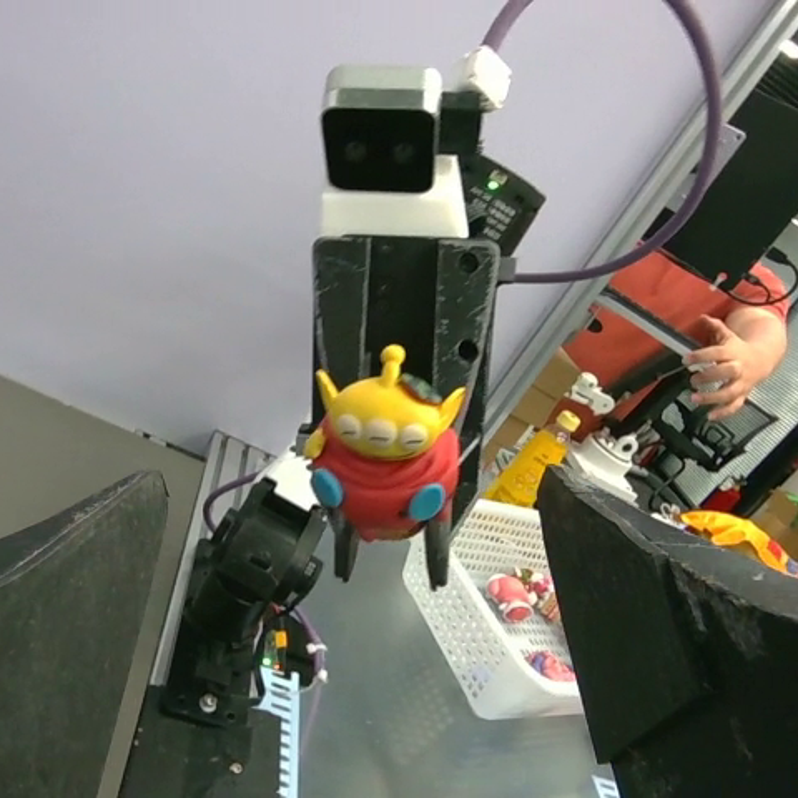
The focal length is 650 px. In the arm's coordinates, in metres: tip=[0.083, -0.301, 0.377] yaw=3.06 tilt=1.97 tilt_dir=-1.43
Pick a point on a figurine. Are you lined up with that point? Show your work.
Figurine: pixel (386, 449)
Where the gripper would land if lowered straight down: below the image
Error right in the image ≈ 0.007 m
Error up in the image ≈ 0.013 m
Image right, in the arm's axes = (cos(yaw), sin(yaw)) = (cos(3.06), sin(3.06)) = (-0.997, 0.082)
Image up, in the arm's axes = (-sin(yaw), cos(yaw)) = (-0.082, -0.997)
Move = error right · image right + error up · image up = 0.007 · (-0.997, 0.082) + 0.013 · (-0.082, -0.997) = (-0.008, -0.012) m
Goal = tip + move = (0.083, -0.301) + (-0.008, -0.012) = (0.075, -0.313) m
Distance to move = √((-0.008)² + (-0.012)²) = 0.014 m
Lined up (within 0.02 m)? 0.014 < 0.02, so yes
